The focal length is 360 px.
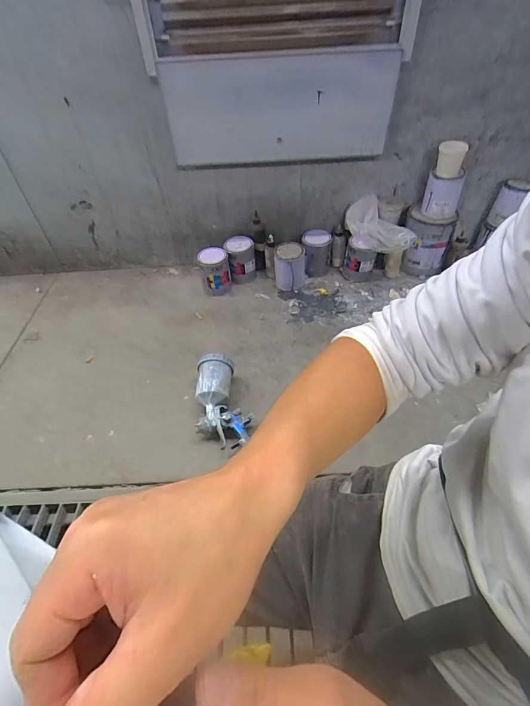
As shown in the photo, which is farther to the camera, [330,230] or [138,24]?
[330,230]

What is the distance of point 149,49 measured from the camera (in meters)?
0.95

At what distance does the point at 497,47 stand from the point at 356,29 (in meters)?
0.40

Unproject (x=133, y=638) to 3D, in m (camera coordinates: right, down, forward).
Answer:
(-0.047, 0.103, 0.131)

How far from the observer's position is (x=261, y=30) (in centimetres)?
93.1

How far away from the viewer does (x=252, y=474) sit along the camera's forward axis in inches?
7.21

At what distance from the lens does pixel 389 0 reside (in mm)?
882

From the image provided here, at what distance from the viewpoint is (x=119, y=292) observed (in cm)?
134.0

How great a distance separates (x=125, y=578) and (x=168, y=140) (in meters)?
1.27

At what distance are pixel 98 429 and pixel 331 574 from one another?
73.7cm

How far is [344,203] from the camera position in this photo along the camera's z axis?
1269mm

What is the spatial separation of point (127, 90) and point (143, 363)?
0.79 m

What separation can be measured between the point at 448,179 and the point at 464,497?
108.8 cm

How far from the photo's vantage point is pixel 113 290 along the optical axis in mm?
1342

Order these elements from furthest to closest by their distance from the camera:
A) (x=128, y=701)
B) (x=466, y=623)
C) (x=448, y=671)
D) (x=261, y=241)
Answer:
(x=261, y=241)
(x=448, y=671)
(x=466, y=623)
(x=128, y=701)

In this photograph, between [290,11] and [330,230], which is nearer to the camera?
[290,11]

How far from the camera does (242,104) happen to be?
1034 mm

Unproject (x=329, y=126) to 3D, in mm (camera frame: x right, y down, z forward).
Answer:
(188, -665, 1069)

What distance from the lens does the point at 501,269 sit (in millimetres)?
250

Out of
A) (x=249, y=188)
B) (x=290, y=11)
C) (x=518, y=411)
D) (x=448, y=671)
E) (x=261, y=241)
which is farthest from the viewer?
(x=261, y=241)

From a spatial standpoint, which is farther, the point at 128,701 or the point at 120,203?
the point at 120,203

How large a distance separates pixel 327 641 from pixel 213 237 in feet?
4.11

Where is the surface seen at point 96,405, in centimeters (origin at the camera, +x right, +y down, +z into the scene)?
(-46.6, 14.4, 100.7)
